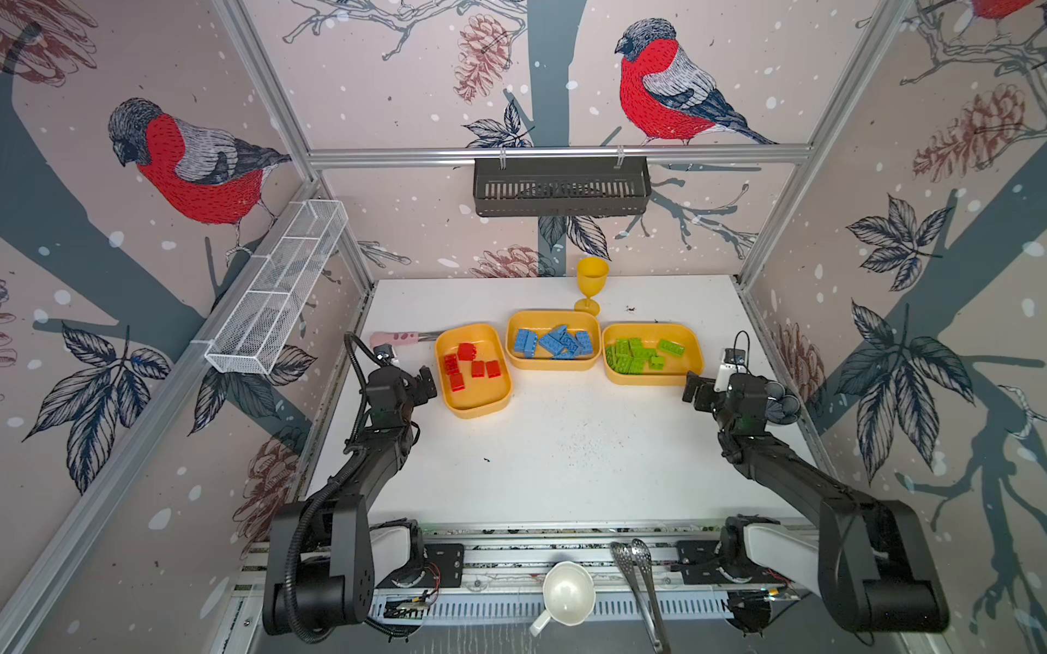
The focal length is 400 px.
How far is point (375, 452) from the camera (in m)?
0.587
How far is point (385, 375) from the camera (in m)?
0.703
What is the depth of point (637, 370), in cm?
102.5
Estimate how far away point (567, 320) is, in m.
1.101
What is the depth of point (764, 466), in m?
0.608
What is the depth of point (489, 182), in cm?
97.9
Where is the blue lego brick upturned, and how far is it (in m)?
(525, 340), 1.068 m
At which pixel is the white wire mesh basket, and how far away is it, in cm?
(293, 255), 87.2 cm
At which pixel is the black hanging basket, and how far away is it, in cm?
(620, 186), 97.9 cm
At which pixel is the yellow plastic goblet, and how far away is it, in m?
(593, 273), 1.062 m
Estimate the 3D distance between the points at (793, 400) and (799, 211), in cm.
49.4
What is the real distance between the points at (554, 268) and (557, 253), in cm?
6.6
